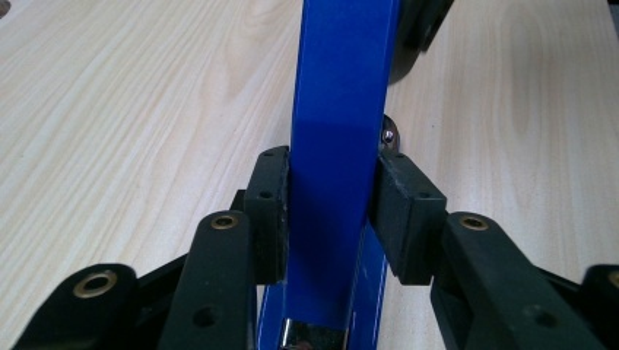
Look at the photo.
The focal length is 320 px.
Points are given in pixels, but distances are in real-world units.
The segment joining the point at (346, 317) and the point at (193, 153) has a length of 5in.
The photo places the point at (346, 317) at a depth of 4in.
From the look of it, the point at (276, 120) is 8in from the camera.
